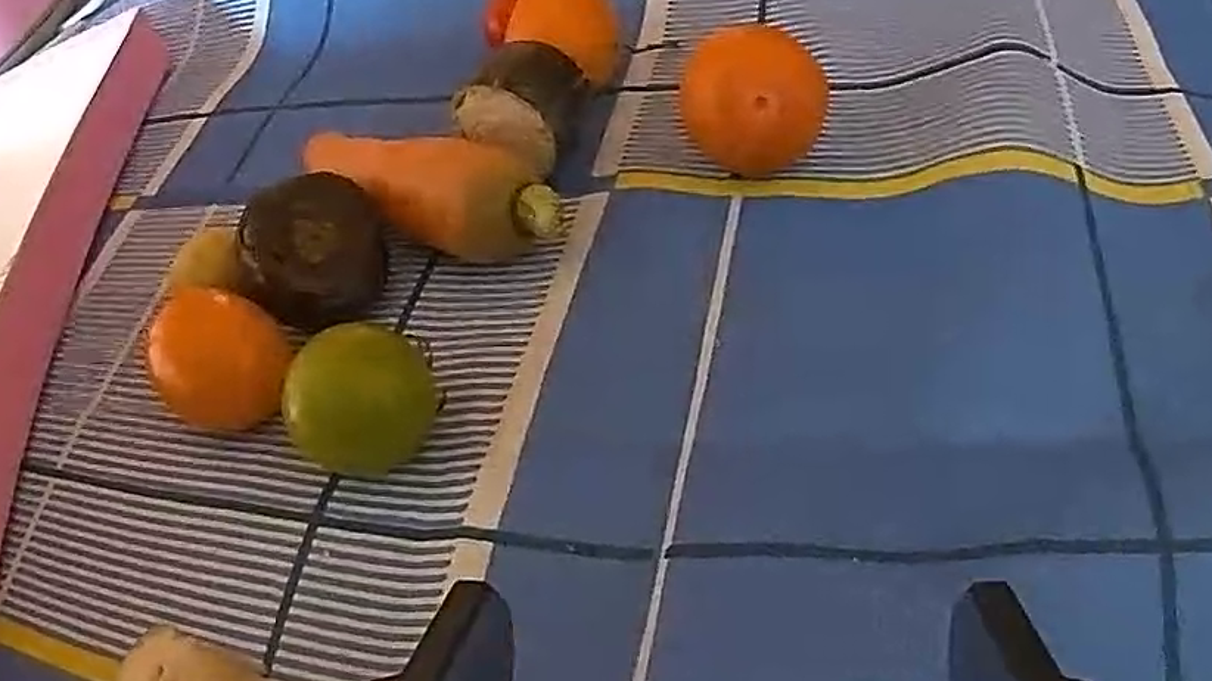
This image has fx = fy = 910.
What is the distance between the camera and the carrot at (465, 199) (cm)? 20.9cm
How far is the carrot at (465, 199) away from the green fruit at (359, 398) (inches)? 2.4in
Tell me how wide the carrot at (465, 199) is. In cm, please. 2.7cm
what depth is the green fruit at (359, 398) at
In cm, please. 17.2cm
